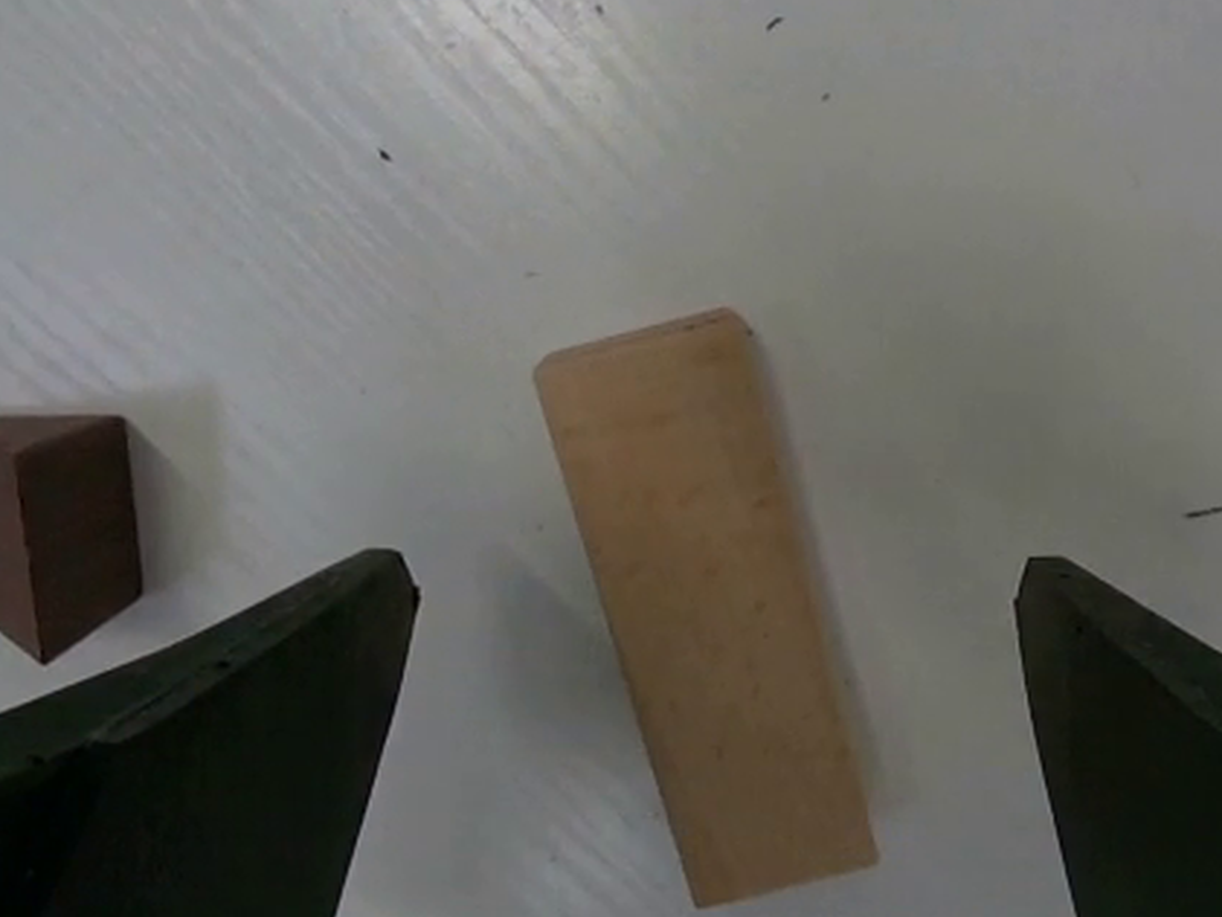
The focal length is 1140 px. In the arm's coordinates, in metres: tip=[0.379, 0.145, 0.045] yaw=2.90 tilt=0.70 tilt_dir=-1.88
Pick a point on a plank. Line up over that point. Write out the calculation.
Plank: pixel (703, 605)
Going straight down, the gripper lands at: (708, 541)
Offset right in the picture ≈ -0.001 m
Offset up in the picture ≈ -0.009 m
Picture right, in the arm's axes = (cos(yaw), sin(yaw)) = (cos(2.90), sin(2.90)) = (-0.971, 0.239)
Picture up, in the arm's axes = (-sin(yaw), cos(yaw)) = (-0.239, -0.971)
Move = offset right · picture right + offset up · picture up = -0.001 · (-0.971, 0.239) + (-0.009) · (-0.239, -0.971) = (0.003, 0.008) m
New position = tip + move = (0.379, 0.145) + (0.003, 0.008) = (0.382, 0.153) m
Length of the move = √(0.003² + 0.008²) = 0.009 m
Lined up already (within 0.02 m)? 0.009 < 0.02, so yes
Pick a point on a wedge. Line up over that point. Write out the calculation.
Wedge: pixel (42, 523)
Going straight down, the gripper lands at: (708, 541)
Offset right in the picture ≈ -0.091 m
Offset up in the picture ≈ 0.005 m
Picture right, in the arm's axes = (cos(yaw), sin(yaw)) = (cos(2.90), sin(2.90)) = (-0.971, 0.239)
Picture up, in the arm's axes = (-sin(yaw), cos(yaw)) = (-0.239, -0.971)
Move = offset right · picture right + offset up · picture up = -0.091 · (-0.971, 0.239) + 0.005 · (-0.239, -0.971) = (0.087, -0.027) m
New position = tip + move = (0.379, 0.145) + (0.087, -0.027) = (0.466, 0.118) m
Length of the move = √(0.087² + (-0.027)²) = 0.091 m
Lined up already (within 0.02 m)? 0.091 ≥ 0.02, so no
